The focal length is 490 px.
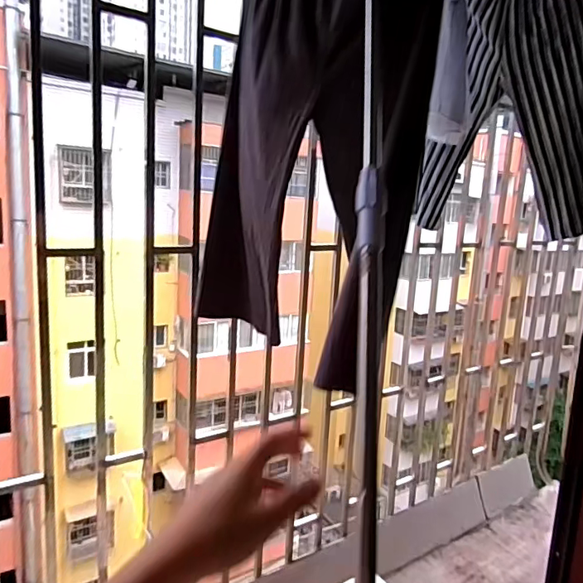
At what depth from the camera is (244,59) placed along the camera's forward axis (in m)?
0.887

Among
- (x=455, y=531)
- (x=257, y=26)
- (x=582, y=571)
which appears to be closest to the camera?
(x=257, y=26)

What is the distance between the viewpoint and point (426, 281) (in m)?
1.960

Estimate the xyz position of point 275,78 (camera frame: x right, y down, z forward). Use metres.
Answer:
(-0.025, -0.361, 0.820)

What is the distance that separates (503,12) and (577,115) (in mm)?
387

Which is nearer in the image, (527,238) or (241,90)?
(241,90)

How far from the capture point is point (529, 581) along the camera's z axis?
77.16 inches

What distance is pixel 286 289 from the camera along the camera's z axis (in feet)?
4.463

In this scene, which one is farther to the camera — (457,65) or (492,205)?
(492,205)

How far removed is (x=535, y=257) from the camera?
2296 mm

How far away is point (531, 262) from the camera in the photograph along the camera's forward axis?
7.647 feet

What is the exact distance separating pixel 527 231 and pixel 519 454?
1.152 meters

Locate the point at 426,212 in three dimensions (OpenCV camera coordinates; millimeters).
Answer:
(454, -265, 1585)

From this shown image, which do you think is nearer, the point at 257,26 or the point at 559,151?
the point at 257,26

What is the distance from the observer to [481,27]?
4.576 ft

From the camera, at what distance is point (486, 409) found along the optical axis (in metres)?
2.365

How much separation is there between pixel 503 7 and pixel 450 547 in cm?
215.3

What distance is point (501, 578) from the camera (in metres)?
1.991

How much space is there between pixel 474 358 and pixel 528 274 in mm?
499

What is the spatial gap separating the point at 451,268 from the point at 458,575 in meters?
1.275

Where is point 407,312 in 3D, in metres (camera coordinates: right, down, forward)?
(0.471, 0.083, 1.946)

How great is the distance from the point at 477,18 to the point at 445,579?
2084mm

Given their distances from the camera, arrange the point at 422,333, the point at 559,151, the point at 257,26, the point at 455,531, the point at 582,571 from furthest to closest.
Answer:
the point at 455,531
the point at 422,333
the point at 559,151
the point at 582,571
the point at 257,26
